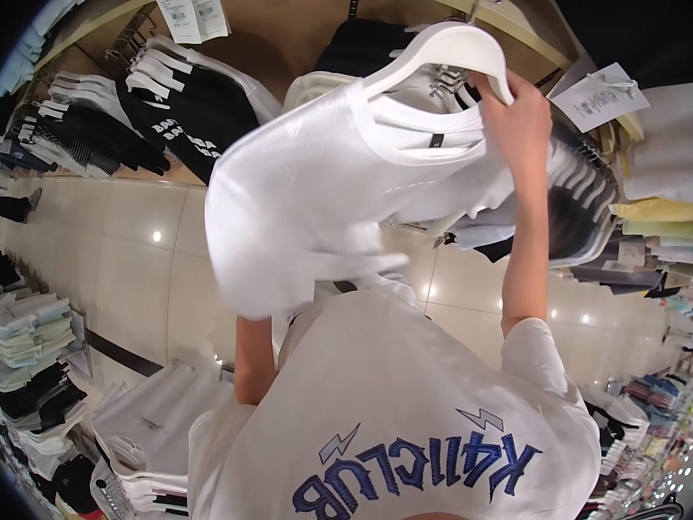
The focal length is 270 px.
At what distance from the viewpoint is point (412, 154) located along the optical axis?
241 millimetres

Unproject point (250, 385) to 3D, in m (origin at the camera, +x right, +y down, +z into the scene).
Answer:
(-0.151, 0.191, 0.360)

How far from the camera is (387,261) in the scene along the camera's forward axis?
2.116ft

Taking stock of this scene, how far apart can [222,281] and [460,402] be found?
0.28 meters

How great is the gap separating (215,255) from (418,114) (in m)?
0.25

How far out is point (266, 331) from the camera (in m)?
0.39

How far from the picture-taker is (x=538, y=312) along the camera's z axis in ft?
0.98

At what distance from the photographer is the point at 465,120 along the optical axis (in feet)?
0.76

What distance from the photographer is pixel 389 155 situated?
23.3 cm

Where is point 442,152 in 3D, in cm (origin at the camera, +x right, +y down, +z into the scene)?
(9.9, -11.3, 24.9)

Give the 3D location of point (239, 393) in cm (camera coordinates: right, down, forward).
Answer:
(-17.6, 21.3, 36.7)

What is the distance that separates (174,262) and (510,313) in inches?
67.91

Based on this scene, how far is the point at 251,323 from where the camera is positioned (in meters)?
0.36

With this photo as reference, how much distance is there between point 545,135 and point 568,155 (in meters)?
0.48

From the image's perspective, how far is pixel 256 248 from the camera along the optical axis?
28.4 centimetres

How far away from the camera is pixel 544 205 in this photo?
23.6 cm

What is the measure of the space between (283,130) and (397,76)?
96 mm
